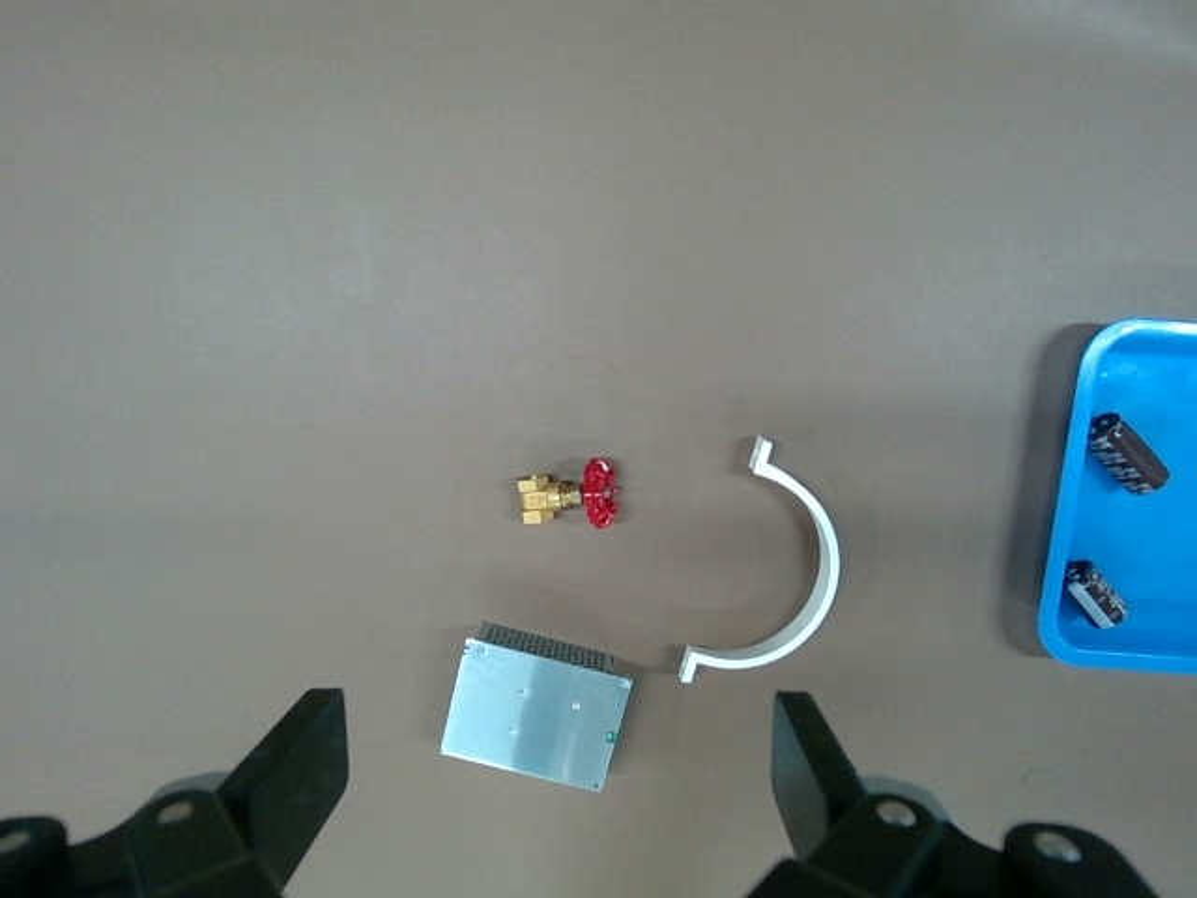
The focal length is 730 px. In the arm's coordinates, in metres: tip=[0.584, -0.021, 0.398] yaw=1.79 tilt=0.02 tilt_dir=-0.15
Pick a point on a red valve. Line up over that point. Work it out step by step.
Red valve: pixel (576, 496)
Spot straight below the gripper: (594, 490)
Error right in the image ≈ -0.013 m
Error up in the image ≈ -0.007 m
Image right, in the arm's axes = (cos(yaw), sin(yaw)) = (cos(1.79), sin(1.79)) = (-0.217, 0.976)
Image up, in the arm's axes = (-sin(yaw), cos(yaw)) = (-0.976, -0.217)
Move = error right * image right + error up * image up = -0.013 * (-0.217, 0.976) + (-0.007) * (-0.976, -0.217) = (0.010, -0.011) m
Goal = tip + move = (0.584, -0.021) + (0.010, -0.011) = (0.594, -0.032) m
Length of the move = sqrt(0.010^2 + (-0.011)^2) = 0.015 m
Lined up before the move (within 0.02 m)? 0.015 < 0.02, so yes
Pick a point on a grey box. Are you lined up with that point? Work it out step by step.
Grey box: pixel (539, 708)
Spot straight below the gripper: (594, 490)
Error right in the image ≈ -0.046 m
Error up in the image ≈ -0.169 m
Image right, in the arm's axes = (cos(yaw), sin(yaw)) = (cos(1.79), sin(1.79)) = (-0.217, 0.976)
Image up, in the arm's axes = (-sin(yaw), cos(yaw)) = (-0.976, -0.217)
Move = error right * image right + error up * image up = -0.046 * (-0.217, 0.976) + (-0.169) * (-0.976, -0.217) = (0.175, -0.008) m
Goal = tip + move = (0.584, -0.021) + (0.175, -0.008) = (0.759, -0.029) m
Length of the move = sqrt(0.175^2 + (-0.008)^2) = 0.175 m
Lined up (within 0.02 m)? 0.175 >= 0.02, so no
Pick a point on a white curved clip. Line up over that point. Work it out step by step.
White curved clip: pixel (829, 565)
Spot straight below the gripper: (594, 490)
Error right in the image ≈ 0.177 m
Error up in the image ≈ -0.065 m
Image right, in the arm's axes = (cos(yaw), sin(yaw)) = (cos(1.79), sin(1.79)) = (-0.217, 0.976)
Image up, in the arm's axes = (-sin(yaw), cos(yaw)) = (-0.976, -0.217)
Move = error right * image right + error up * image up = 0.177 * (-0.217, 0.976) + (-0.065) * (-0.976, -0.217) = (0.025, 0.187) m
Goal = tip + move = (0.584, -0.021) + (0.025, 0.187) = (0.609, 0.166) m
Length of the move = sqrt(0.025^2 + 0.187^2) = 0.189 m
Lined up before the move (within 0.02 m)? 0.189 >= 0.02, so no
